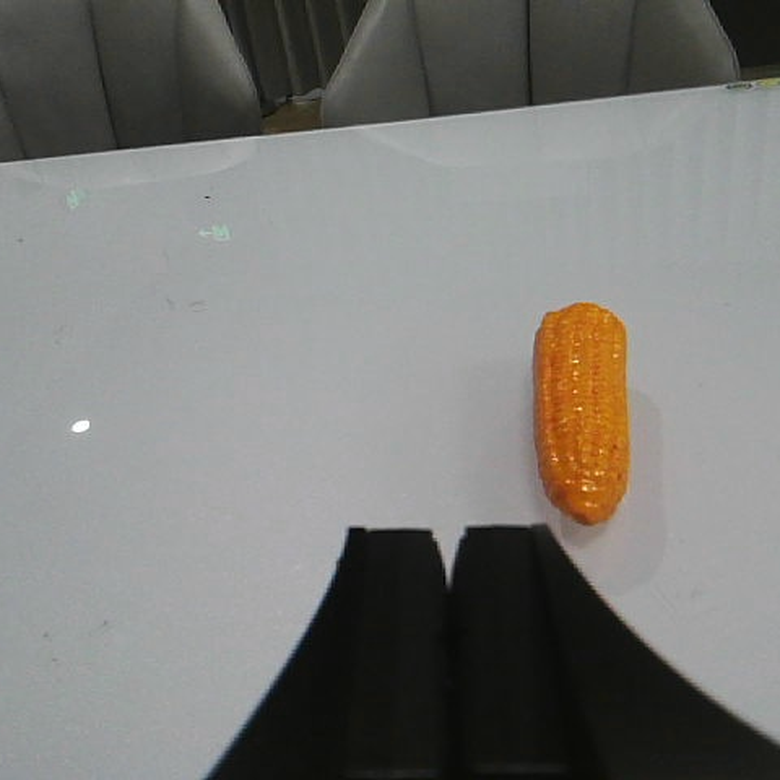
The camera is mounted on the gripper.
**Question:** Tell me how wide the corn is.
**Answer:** 41 millimetres

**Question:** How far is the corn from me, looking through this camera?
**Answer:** 339 millimetres

